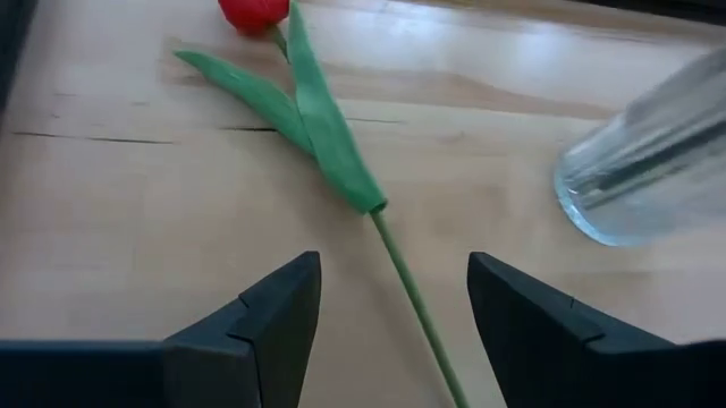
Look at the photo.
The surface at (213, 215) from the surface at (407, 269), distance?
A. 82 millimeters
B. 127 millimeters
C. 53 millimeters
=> A
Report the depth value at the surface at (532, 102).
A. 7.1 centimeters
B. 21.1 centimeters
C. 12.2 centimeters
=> B
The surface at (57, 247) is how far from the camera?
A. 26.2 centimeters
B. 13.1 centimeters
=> B
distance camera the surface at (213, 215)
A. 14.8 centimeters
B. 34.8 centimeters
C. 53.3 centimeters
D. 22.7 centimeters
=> A
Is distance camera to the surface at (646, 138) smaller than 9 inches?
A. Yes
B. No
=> A
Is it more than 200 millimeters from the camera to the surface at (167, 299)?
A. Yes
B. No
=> B
